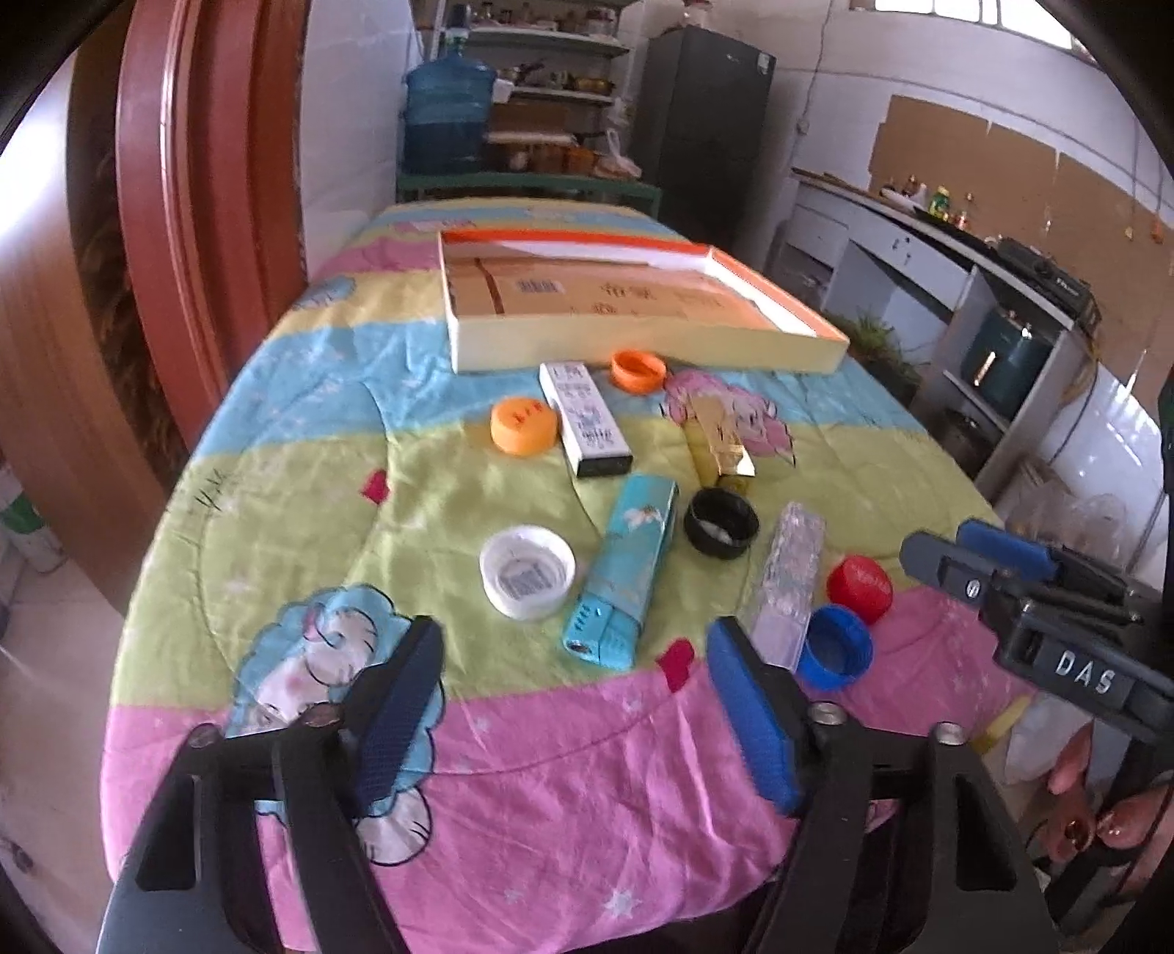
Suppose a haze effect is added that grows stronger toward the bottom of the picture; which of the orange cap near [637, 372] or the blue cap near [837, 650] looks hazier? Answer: The blue cap.
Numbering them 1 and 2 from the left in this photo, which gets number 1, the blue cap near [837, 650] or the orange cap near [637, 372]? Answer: The orange cap.
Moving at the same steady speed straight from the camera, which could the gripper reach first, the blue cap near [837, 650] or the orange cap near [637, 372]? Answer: The blue cap.
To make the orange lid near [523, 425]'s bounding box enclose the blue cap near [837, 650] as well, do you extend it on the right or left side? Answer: Right.
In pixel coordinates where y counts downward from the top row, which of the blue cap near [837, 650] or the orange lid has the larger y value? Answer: The blue cap.
